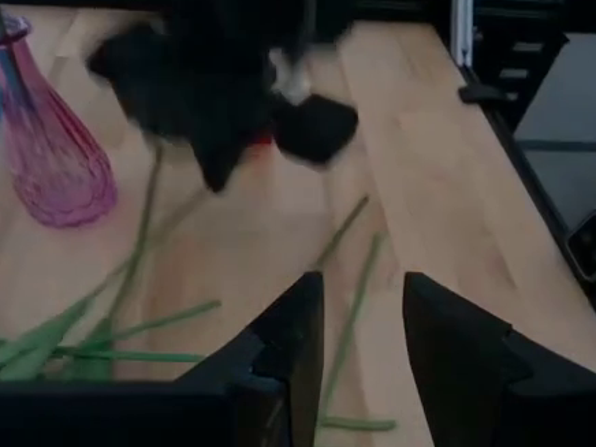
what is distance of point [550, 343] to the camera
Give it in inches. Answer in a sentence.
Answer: Looking through the camera, point [550, 343] is about 12 in away.
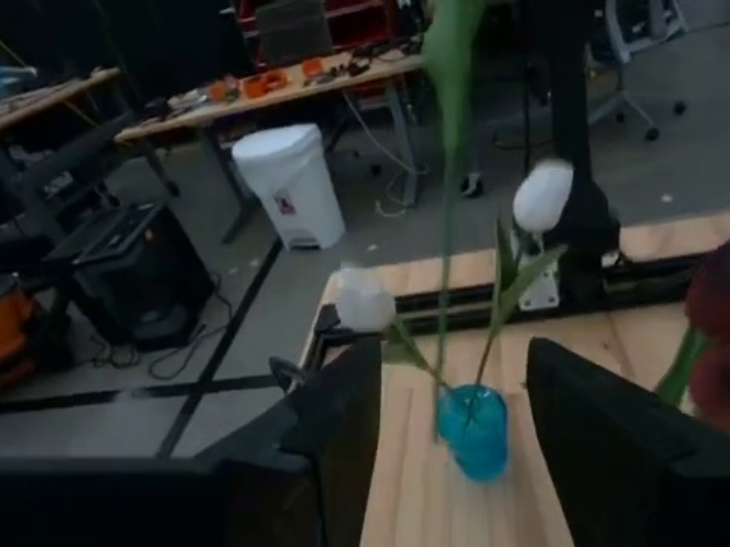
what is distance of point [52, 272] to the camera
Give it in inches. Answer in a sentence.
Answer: Looking through the camera, point [52, 272] is about 90 in away.
